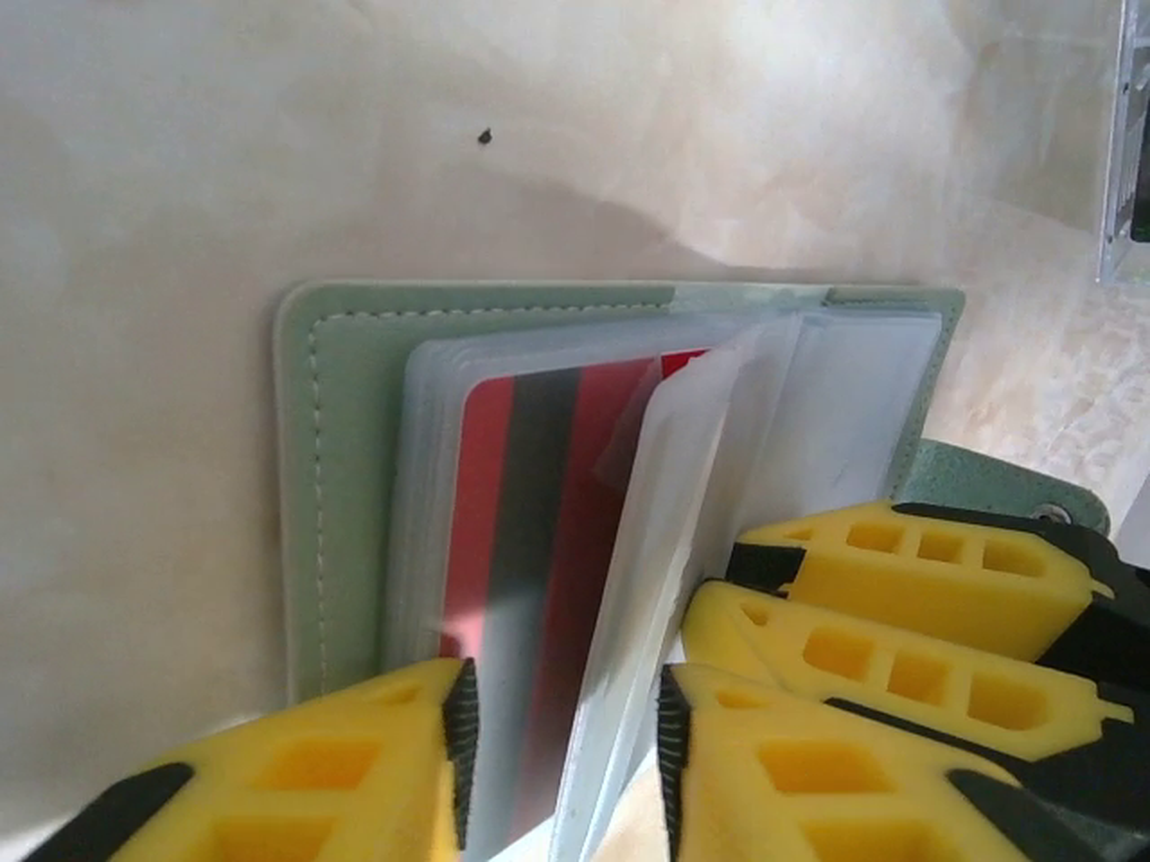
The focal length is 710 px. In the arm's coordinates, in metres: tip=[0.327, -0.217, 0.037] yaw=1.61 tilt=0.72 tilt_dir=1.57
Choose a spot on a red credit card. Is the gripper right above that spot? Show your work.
Red credit card: pixel (538, 521)
Where the gripper would land: (517, 648)
Error right in the image ≈ 0.004 m
Error up in the image ≈ 0.020 m
Image right, in the arm's axes = (cos(yaw), sin(yaw)) = (cos(1.61), sin(1.61)) = (-0.039, 0.999)
Image up, in the arm's axes = (-sin(yaw), cos(yaw)) = (-0.999, -0.039)
Move = error right × image right + error up × image up = 0.004 × (-0.039, 0.999) + 0.020 × (-0.999, -0.039) = (-0.020, 0.003) m
Goal = tip + move = (0.327, -0.217) + (-0.020, 0.003) = (0.307, -0.214) m
Length of the move = √((-0.020)² + 0.003²) = 0.02022 m
Lined up (within 0.02 m)? 0.02022 ≥ 0.02, so no
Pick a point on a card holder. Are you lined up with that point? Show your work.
Card holder: pixel (335, 469)
Where the gripper would land: (517, 648)
Error right in the image ≈ -0.019 m
Error up in the image ≈ 0.033 m
Image right, in the arm's axes = (cos(yaw), sin(yaw)) = (cos(1.61), sin(1.61)) = (-0.039, 0.999)
Image up, in the arm's axes = (-sin(yaw), cos(yaw)) = (-0.999, -0.039)
Move = error right × image right + error up × image up = -0.019 × (-0.039, 0.999) + 0.033 × (-0.999, -0.039) = (-0.032, -0.020) m
Goal = tip + move = (0.327, -0.217) + (-0.032, -0.020) = (0.295, -0.237) m
Length of the move = √((-0.032)² + (-0.020)²) = 0.038 m
Lined up (within 0.02 m)? 0.038 ≥ 0.02, so no
